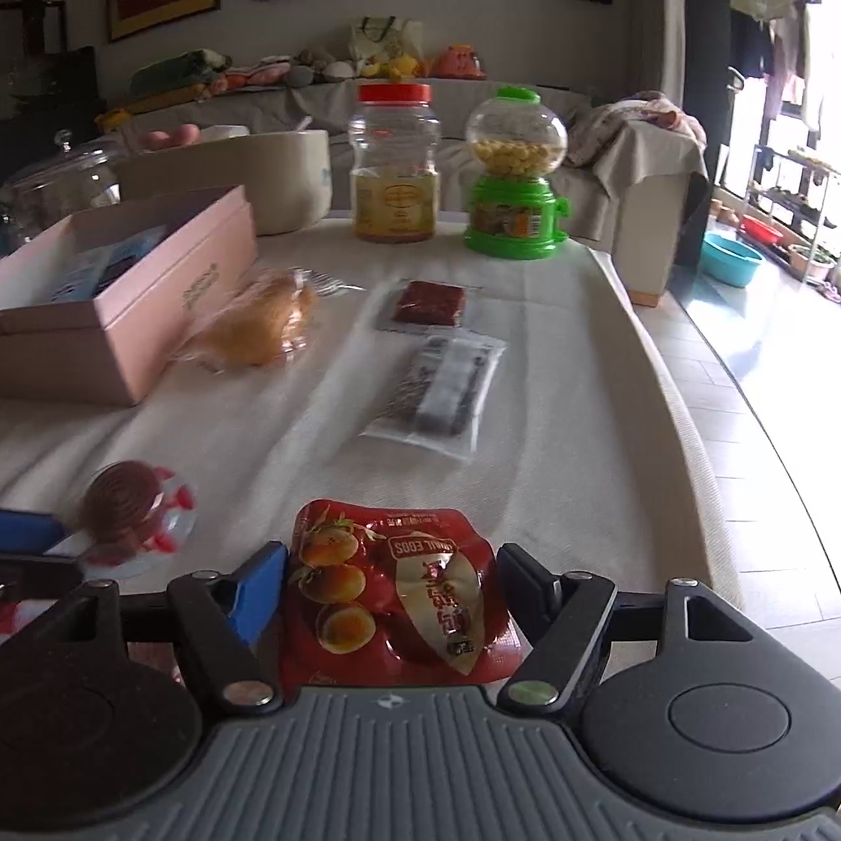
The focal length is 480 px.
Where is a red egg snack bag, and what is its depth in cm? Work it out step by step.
Position in the image: (389, 597)
Endpoints: (282, 597), (499, 586)
Apparent span = √((499 − 282)² + (597 − 586)²) = 217 px
Real span ≈ 5.9 cm
Depth = focal length × real span ÷ apparent span = 480 × 5.9 ÷ 217 = 13.1 cm
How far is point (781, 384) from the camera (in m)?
1.180
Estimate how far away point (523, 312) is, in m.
0.308
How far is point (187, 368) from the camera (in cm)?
26.5
